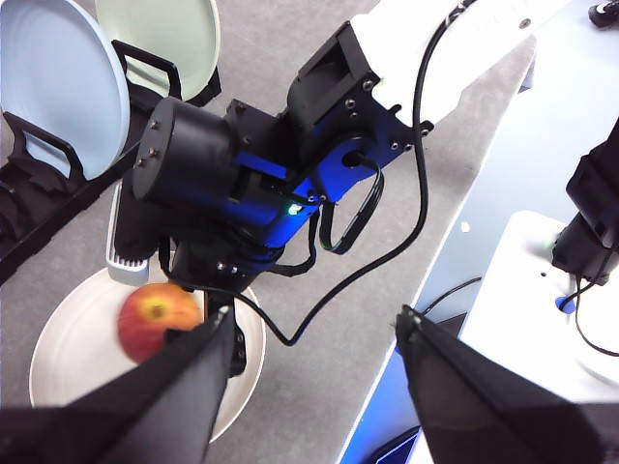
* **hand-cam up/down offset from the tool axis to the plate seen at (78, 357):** 6.9 inches down
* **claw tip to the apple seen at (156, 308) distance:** 9.9 inches
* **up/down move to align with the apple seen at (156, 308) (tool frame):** 4.2 inches down
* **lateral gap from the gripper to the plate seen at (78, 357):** 8.5 inches left
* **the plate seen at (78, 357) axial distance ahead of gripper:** 8.7 inches
